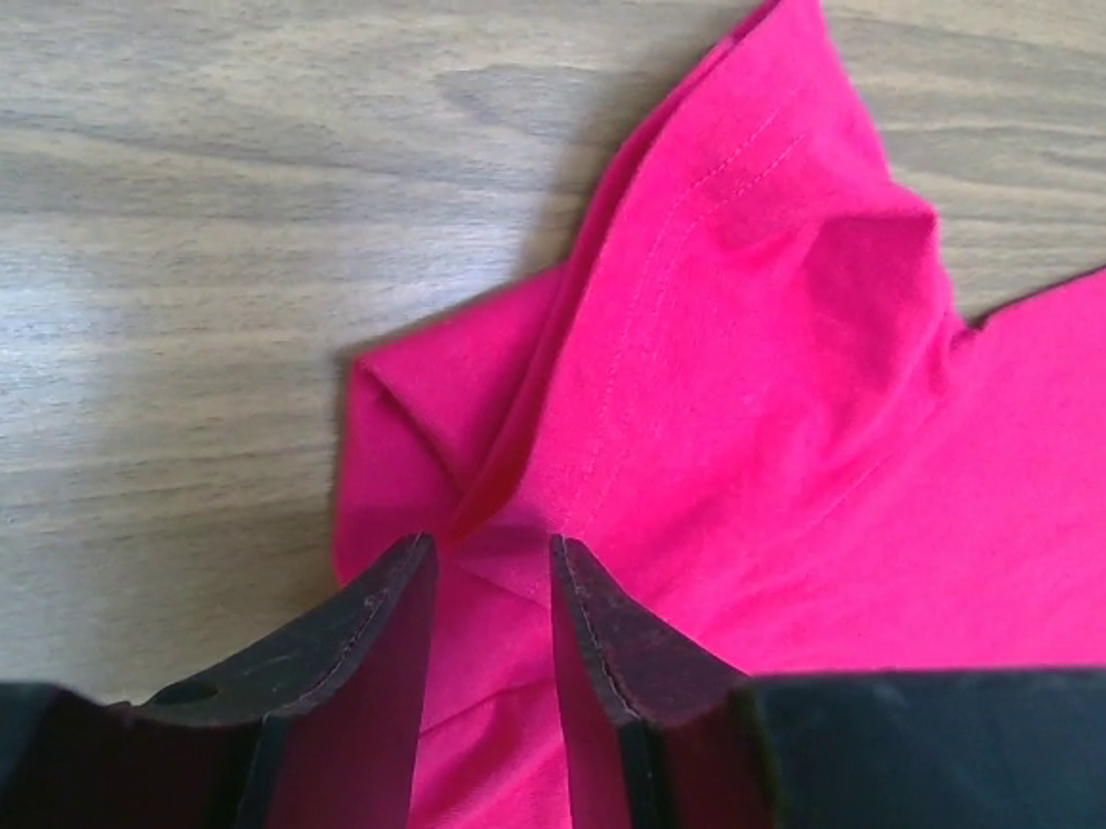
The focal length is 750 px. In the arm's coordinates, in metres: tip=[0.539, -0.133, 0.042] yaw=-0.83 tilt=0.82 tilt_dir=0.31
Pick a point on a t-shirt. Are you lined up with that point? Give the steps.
T-shirt: pixel (830, 475)
Where the gripper would land, going straight down: (475, 538)
Error right in the image: about 0.104 m
Error up in the image: about 0.005 m
Image right, in the arm's axes = (cos(yaw), sin(yaw)) = (cos(-0.83), sin(-0.83)) = (0.675, -0.738)
Image up, in the arm's axes = (-sin(yaw), cos(yaw)) = (0.738, 0.675)
Move = error right * image right + error up * image up = 0.104 * (0.675, -0.738) + 0.005 * (0.738, 0.675) = (0.074, -0.073) m
Target = tip + move = (0.539, -0.133) + (0.074, -0.073) = (0.613, -0.206) m
Distance to move = sqrt(0.074^2 + (-0.073)^2) = 0.104 m
Lined up (within 0.02 m)? 0.104 >= 0.02, so no
